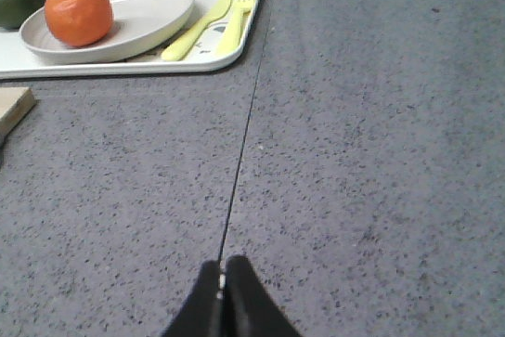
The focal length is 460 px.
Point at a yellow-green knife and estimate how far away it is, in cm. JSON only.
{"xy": [181, 46], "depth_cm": 46.7}
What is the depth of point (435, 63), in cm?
39.1
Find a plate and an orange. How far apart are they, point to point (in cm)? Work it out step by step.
Plate: pixel (152, 7), depth: about 58.3 cm
Orange: pixel (78, 9), depth: about 47.4 cm
Gap across the image: about 7.2 cm
Depth gap = 58.3 - 47.4 = 10.9 cm
Distance = sqrt(gap across the image^2 + depth gap^2) = sqrt(7.2^2 + 10.9^2) = 13.1 cm
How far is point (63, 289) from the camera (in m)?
0.265
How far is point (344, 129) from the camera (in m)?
0.341
